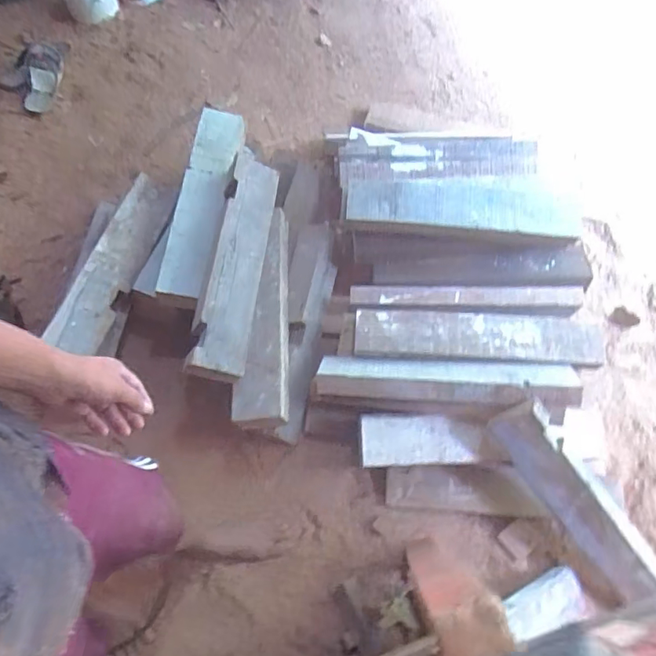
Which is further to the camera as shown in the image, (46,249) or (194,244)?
(46,249)

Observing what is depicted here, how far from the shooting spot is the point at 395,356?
116.8 centimetres

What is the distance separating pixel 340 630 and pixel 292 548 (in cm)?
19.2

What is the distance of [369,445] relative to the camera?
111.5 cm

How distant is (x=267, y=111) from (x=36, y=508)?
1450mm

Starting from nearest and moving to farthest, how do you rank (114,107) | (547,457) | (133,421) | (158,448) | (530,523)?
(133,421), (547,457), (530,523), (158,448), (114,107)

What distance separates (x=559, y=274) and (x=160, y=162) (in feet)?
3.715

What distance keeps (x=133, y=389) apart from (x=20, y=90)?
144.6 cm

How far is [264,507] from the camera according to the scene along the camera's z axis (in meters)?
1.217

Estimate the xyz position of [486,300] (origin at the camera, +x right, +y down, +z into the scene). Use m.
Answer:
(0.371, -0.065, 1.226)

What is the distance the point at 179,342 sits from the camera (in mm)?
1320

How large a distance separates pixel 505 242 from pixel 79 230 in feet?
3.660

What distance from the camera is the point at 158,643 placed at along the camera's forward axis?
1.096 metres

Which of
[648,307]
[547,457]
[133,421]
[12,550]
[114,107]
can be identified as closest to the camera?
[12,550]

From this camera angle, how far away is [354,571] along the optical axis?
3.733ft

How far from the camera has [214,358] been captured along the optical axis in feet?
3.541

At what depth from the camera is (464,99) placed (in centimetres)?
176.7

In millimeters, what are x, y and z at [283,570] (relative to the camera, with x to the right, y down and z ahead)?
(-98, 534, 1160)

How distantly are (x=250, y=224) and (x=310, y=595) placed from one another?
0.825m

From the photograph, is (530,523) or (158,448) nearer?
(530,523)

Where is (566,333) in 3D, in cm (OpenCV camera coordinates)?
(52.9, 1.1, 116.4)

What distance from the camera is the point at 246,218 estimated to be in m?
1.196

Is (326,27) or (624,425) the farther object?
(326,27)
